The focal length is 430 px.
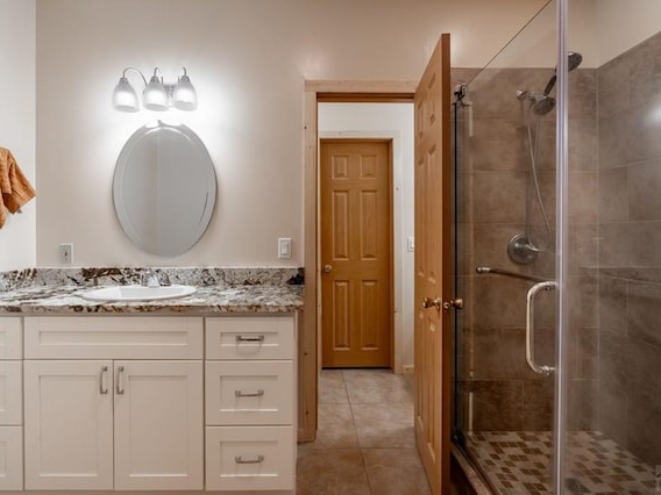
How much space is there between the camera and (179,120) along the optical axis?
2.42 m

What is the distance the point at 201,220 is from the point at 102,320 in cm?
82

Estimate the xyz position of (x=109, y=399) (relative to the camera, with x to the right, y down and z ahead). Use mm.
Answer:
(-907, 625, 1776)

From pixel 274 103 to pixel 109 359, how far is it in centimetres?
154

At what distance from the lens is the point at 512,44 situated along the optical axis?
2020mm

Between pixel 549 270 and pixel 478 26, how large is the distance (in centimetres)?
156

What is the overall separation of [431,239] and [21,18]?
2424 mm

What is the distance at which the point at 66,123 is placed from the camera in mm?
2397

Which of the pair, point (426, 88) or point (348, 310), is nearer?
point (426, 88)

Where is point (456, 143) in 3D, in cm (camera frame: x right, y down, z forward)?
(63, -52, 217)

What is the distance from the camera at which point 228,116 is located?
2.42m

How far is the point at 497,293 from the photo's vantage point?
2.09 metres

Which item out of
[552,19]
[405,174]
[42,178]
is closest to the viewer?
[552,19]

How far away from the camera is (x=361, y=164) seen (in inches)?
147

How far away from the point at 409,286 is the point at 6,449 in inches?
108

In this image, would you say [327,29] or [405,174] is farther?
[405,174]

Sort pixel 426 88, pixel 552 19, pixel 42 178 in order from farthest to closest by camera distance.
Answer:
pixel 42 178
pixel 426 88
pixel 552 19

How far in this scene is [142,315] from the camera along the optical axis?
1.78 meters

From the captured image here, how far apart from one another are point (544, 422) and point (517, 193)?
0.98 meters

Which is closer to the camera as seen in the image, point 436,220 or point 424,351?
point 436,220

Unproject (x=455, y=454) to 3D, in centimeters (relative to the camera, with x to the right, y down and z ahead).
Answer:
(60, 99, 206)

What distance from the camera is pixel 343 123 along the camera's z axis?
362cm

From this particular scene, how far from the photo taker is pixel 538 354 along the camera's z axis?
173 cm
